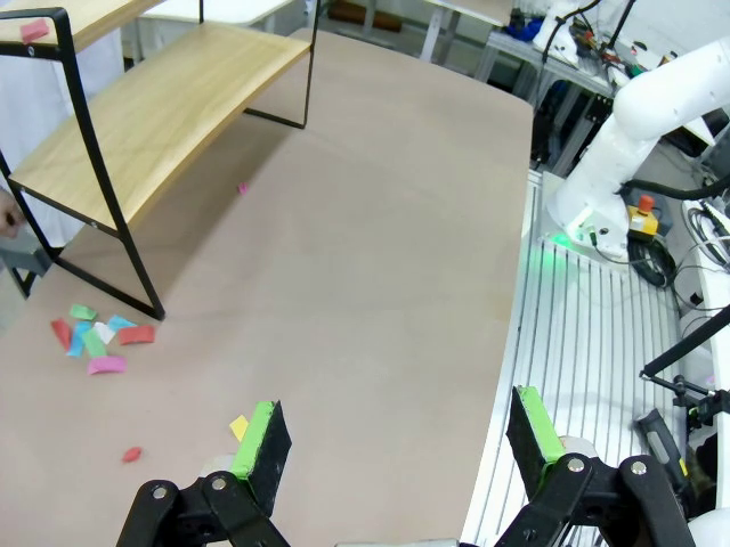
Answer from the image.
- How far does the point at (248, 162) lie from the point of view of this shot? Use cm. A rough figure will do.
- Roughly 60 cm.
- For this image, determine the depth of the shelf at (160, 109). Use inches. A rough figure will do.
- I'd say 16 in.
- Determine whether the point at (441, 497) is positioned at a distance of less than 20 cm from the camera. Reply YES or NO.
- NO.
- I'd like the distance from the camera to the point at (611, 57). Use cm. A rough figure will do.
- Depth: 171 cm.
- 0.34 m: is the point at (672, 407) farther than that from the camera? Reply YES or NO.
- YES.
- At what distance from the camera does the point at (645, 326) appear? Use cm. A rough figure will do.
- The point at (645, 326) sits about 76 cm away.
